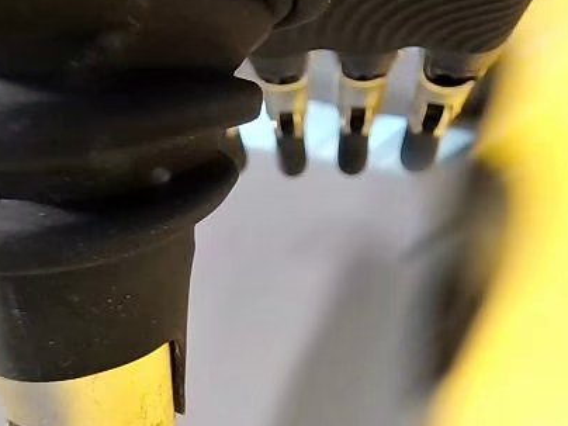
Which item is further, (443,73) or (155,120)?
(443,73)

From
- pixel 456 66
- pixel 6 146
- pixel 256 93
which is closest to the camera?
pixel 6 146

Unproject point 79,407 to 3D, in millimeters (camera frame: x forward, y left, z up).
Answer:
(79, 38, -36)

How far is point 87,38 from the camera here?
0.05 metres

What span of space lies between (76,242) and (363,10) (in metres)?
0.07

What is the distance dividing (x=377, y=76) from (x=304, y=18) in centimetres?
8.0

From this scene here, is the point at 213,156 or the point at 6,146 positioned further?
the point at 213,156

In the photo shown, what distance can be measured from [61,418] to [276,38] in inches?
3.41

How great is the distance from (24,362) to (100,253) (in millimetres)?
28

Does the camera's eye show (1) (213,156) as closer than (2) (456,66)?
Yes

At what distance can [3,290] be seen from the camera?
0.215 feet

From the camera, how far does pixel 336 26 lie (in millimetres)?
89

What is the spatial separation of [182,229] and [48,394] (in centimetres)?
3.9

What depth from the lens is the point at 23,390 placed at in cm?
7.7

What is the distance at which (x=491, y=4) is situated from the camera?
8.4 cm

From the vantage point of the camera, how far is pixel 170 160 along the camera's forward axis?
67 millimetres

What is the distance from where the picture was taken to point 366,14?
85mm

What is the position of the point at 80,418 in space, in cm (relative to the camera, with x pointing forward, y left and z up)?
(8.0, 3.8, -3.8)

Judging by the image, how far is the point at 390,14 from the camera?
0.09 metres

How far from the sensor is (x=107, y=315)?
2.88 inches

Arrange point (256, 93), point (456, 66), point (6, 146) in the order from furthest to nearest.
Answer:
1. point (456, 66)
2. point (256, 93)
3. point (6, 146)

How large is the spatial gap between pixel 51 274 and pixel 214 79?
1.52 inches

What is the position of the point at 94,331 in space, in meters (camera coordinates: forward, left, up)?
(0.073, 0.032, -0.020)
